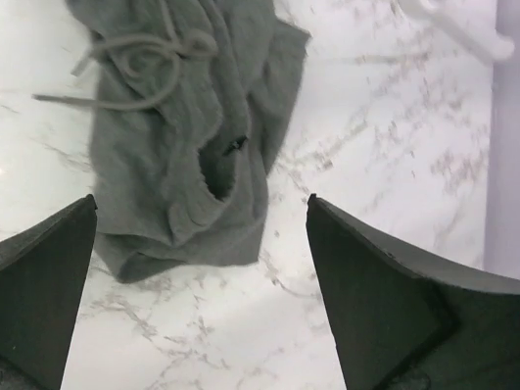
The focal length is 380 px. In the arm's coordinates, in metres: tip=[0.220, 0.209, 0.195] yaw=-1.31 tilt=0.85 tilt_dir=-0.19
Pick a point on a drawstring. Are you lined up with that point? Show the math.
Drawstring: at (198, 44)
Spot straight below the gripper: (110, 162)
Error right in the picture: about 0.051 m
Error up in the picture: about 0.082 m
Picture right, in the arm's axes = (cos(yaw), sin(yaw)) = (cos(-1.31), sin(-1.31)) = (0.258, -0.966)
Picture up, in the arm's axes = (-sin(yaw), cos(yaw)) = (0.966, 0.258)
Move = error right * picture right + error up * picture up = 0.051 * (0.258, -0.966) + 0.082 * (0.966, 0.258) = (0.092, -0.028) m
Goal = tip + move = (0.220, 0.209) + (0.092, -0.028) = (0.312, 0.181) m
Distance to move = sqrt(0.092^2 + (-0.028)^2) = 0.096 m
Lined up (within 0.02 m)? 0.096 >= 0.02, so no
